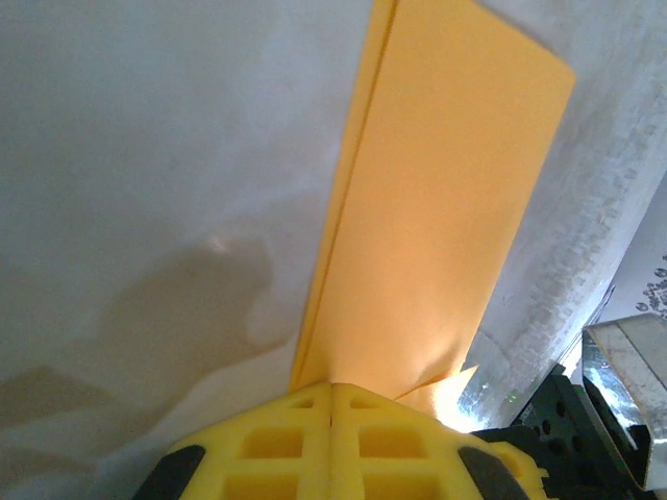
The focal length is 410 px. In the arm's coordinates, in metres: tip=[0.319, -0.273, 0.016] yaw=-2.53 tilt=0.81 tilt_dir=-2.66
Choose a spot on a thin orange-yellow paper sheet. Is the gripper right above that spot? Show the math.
Thin orange-yellow paper sheet: at (460, 101)
Going straight down, the gripper lands at: (321, 396)
Error right in the picture ≈ 0.039 m
Error up in the picture ≈ 0.061 m
Picture right, in the arm's axes = (cos(yaw), sin(yaw)) = (cos(-2.53), sin(-2.53)) = (-0.819, -0.574)
Picture up, in the arm's axes = (-sin(yaw), cos(yaw)) = (0.574, -0.819)
Move = error right × picture right + error up × picture up = 0.039 × (-0.819, -0.574) + 0.061 × (0.574, -0.819) = (0.003, -0.072) m
New position = tip + move = (0.319, -0.273) + (0.003, -0.072) = (0.322, -0.345) m
Length of the move = √(0.003² + (-0.072)²) = 0.072 m
Lined up (within 0.02 m)? 0.072 ≥ 0.02, so no
